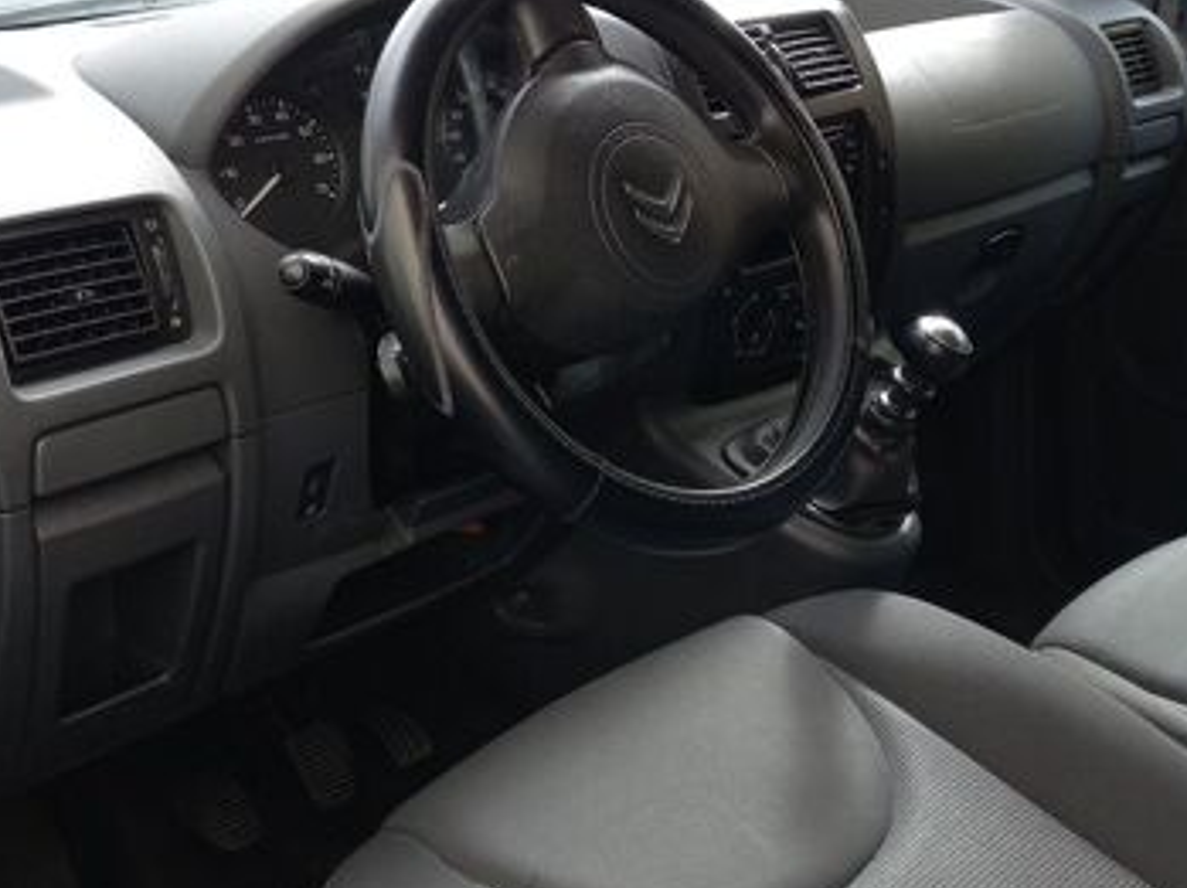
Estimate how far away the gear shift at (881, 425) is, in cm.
123.4
